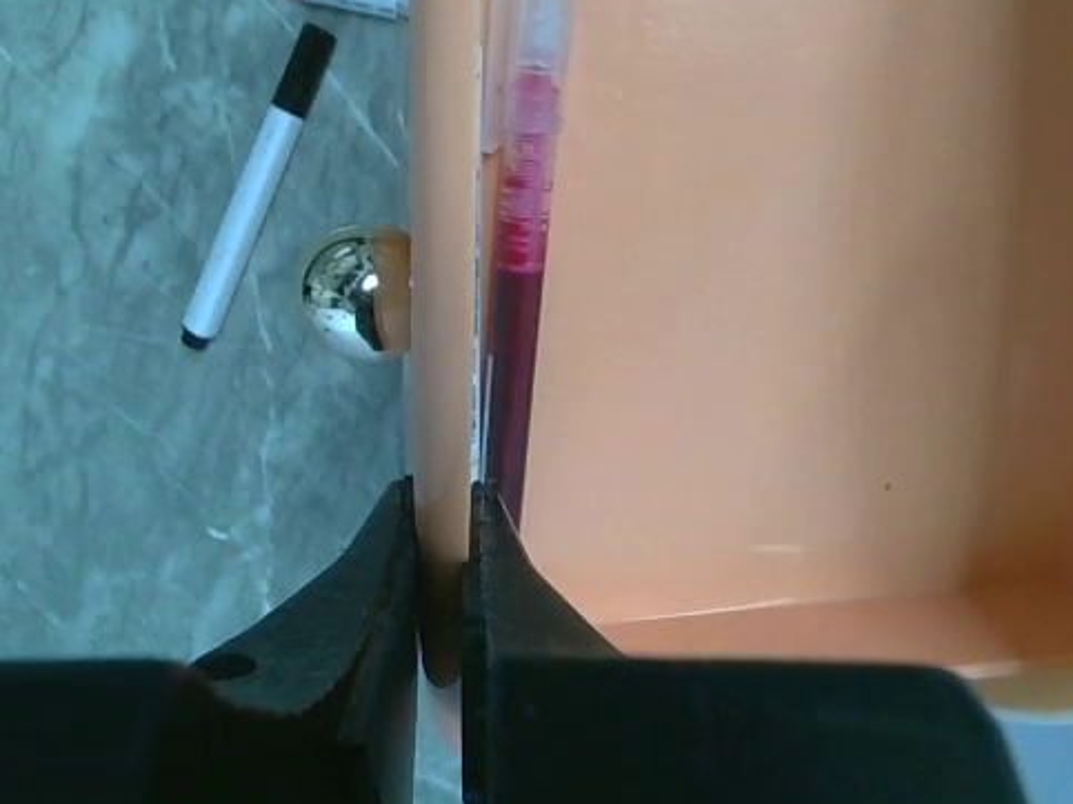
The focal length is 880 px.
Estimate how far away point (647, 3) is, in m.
0.179
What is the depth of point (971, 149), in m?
0.205
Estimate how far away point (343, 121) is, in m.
0.316
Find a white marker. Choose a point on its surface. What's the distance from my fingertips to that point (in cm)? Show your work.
Where the fingertips would meet: at (447, 506), depth ≈ 14.9 cm
White marker: at (312, 52), depth ≈ 30.1 cm
Ahead = object depth - fingertip depth = 30.1 - 14.9 = 15.2 cm
Right of the fingertips ≈ -5.2 cm
Down from the fingertips ≈ -13.8 cm
Total distance = √(ahead² + right² + down²) = √(15.2² + (-5.2)² + (-13.8)²) = 21.2 cm
